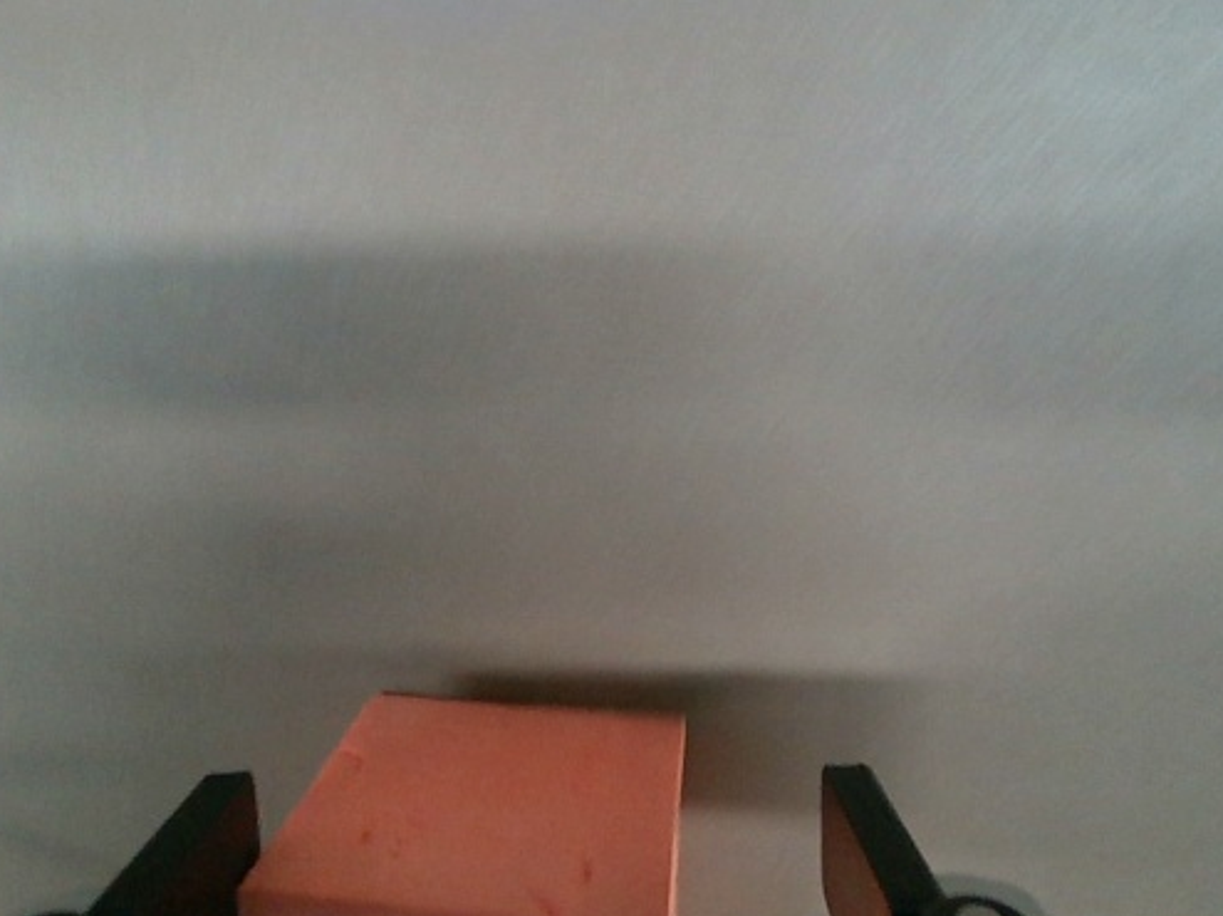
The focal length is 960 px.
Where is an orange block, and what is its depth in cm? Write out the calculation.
Location: (469, 867)
Edge pixels: (261, 861), (674, 861)
Size in pixels = 674 - 261 = 413 px
Physical size ~ 5.9 cm
Depth = focal length * physical size / size in pixels = 960 * 5.9 / 413 = 13.7 cm
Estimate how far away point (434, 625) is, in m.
0.182
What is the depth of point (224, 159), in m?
0.168
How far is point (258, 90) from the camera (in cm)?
16.5
